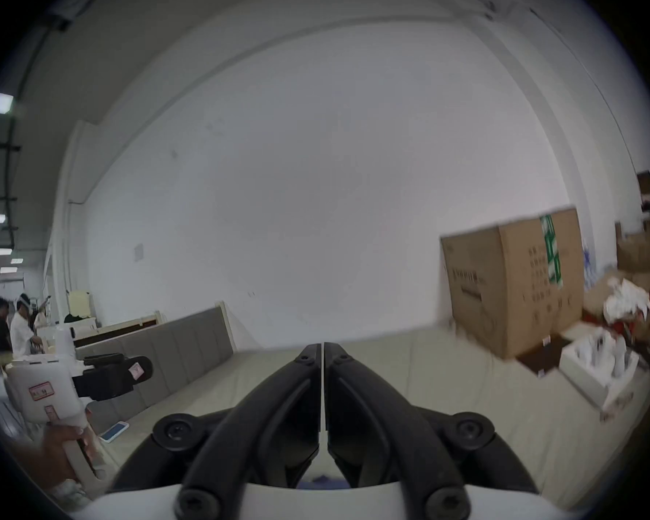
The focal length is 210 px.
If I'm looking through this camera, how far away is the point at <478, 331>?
The point at <478, 331> sits about 0.76 metres away.
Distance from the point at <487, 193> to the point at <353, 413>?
Close to 1.51 metres.
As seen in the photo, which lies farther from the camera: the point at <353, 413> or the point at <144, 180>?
That would be the point at <144, 180>.
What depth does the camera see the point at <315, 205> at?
That's 1.26 metres.
